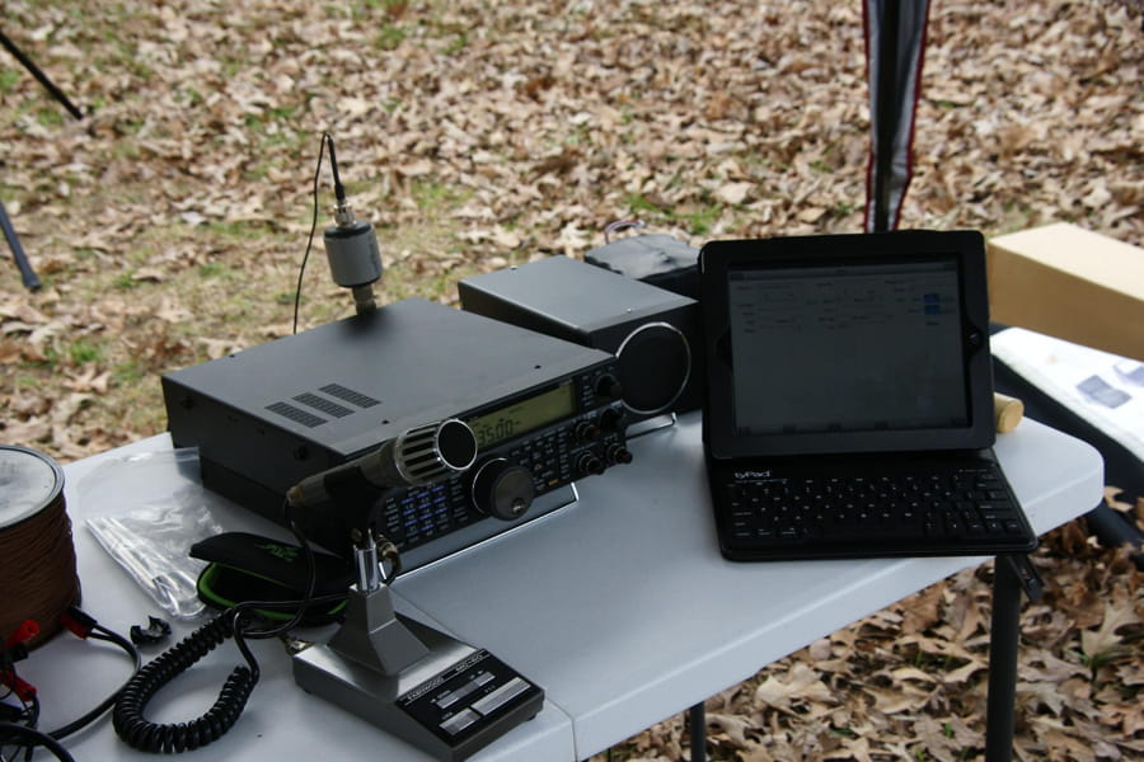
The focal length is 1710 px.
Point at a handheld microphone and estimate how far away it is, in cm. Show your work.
Pixel: (393, 464)
Opposite edges: (286, 499), (474, 438)
Apparent size = sqrt((474 - 286)**2 + (499 - 438)**2) = 198 px
Physical size ~ 12.4 cm
Depth = focal length * physical size / apparent size = 1710 * 12.4 / 198 = 107.1 cm
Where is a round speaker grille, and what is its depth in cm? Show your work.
Pixel: (653, 367)
Opposite edges: (645, 414), (662, 323)
Apparent size = sqrt((662 - 645)**2 + (414 - 323)**2) = 93 px
Physical size ~ 7.9 cm
Depth = focal length * physical size / apparent size = 1710 * 7.9 / 93 = 145.3 cm
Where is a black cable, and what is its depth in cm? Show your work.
Pixel: (198, 650)
Opposite edges: (130, 744), (315, 564)
Apparent size = sqrt((315 - 130)**2 + (744 - 564)**2) = 258 px
Physical size ~ 17.5 cm
Depth = focal length * physical size / apparent size = 1710 * 17.5 / 258 = 116.0 cm
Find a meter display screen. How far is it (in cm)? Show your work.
Pixel: (524, 415)
Opposite edges: (474, 433), (575, 395)
Apparent size = sqrt((575 - 474)**2 + (433 - 395)**2) = 108 px
Physical size ~ 8.2 cm
Depth = focal length * physical size / apparent size = 1710 * 8.2 / 108 = 129.8 cm
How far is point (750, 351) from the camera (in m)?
1.370
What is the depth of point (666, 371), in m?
1.469
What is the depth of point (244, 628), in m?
1.230
